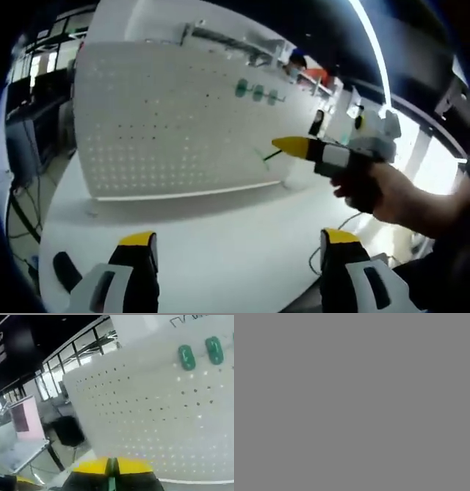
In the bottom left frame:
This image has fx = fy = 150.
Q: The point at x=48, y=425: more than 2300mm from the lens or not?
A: Yes.
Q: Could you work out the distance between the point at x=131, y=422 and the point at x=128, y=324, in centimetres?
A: Around 262.5cm.
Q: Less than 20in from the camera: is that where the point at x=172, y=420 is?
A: Yes.
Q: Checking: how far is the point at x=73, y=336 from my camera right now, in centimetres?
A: Around 431.8cm.
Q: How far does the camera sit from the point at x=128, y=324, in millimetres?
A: Around 2478mm.
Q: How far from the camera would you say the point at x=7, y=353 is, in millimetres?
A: Around 503mm.
